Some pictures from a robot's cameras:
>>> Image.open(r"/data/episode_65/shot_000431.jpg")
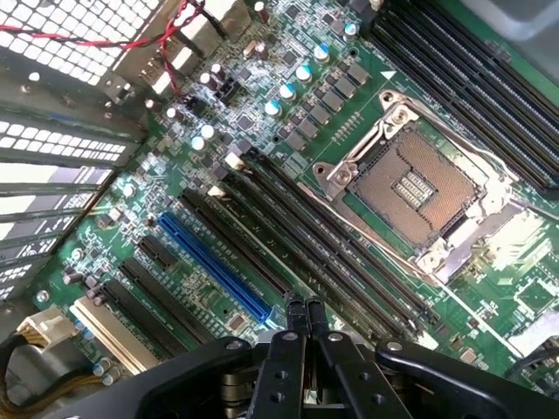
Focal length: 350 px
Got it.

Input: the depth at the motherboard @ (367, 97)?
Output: 19.7 centimeters
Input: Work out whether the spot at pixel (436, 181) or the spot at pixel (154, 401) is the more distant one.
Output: the spot at pixel (436, 181)
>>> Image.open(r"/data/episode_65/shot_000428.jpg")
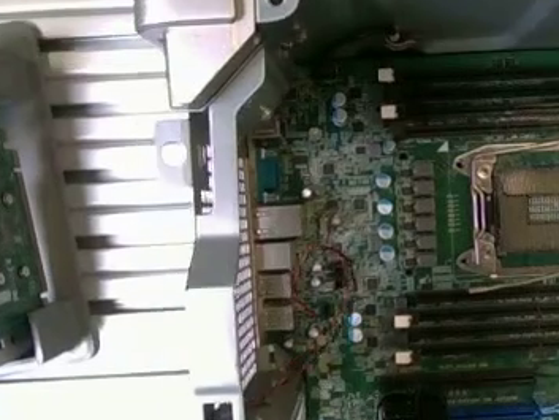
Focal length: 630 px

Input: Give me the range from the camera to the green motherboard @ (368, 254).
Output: 35.4 centimeters
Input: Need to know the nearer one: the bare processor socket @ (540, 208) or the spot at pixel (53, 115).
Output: the bare processor socket @ (540, 208)
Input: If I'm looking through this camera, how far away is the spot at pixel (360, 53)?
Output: 34.3 centimeters
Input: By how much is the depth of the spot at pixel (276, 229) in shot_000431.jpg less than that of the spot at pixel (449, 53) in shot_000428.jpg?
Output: 13.7 centimeters
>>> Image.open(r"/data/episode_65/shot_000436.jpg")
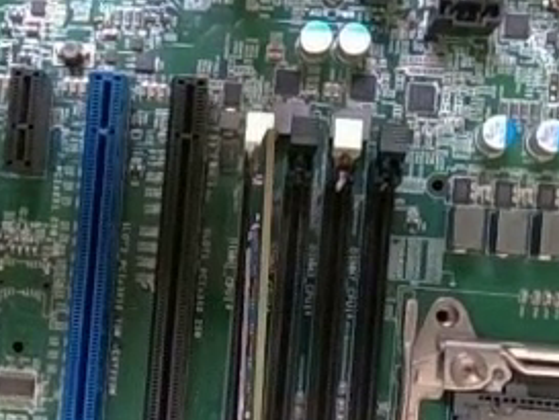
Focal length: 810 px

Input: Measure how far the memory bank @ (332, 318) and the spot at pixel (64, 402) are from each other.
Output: 6.9 centimeters
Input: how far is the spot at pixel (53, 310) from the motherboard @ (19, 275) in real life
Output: 1.3 centimeters
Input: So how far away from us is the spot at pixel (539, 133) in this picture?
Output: 20.3 centimeters
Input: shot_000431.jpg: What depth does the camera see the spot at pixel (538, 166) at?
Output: 18.6 centimeters
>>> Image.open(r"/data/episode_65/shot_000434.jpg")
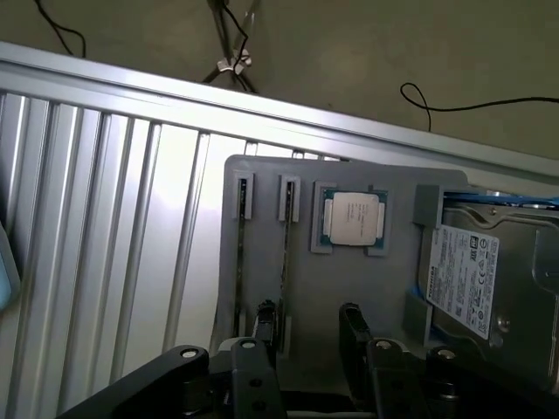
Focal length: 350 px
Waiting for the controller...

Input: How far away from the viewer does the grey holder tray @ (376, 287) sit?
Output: 29.3 centimeters
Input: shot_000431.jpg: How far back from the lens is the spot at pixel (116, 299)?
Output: 21.9 centimeters
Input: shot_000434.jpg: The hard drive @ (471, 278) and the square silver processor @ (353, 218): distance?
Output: 9.2 centimeters
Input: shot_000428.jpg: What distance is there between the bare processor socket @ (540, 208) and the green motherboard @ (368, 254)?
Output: 10.2 centimeters
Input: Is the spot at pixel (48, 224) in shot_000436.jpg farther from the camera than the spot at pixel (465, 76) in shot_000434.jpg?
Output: no
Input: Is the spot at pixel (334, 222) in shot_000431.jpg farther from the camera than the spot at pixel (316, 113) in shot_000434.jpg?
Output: no
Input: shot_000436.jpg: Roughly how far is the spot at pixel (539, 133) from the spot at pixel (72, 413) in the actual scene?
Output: 13.0 centimeters
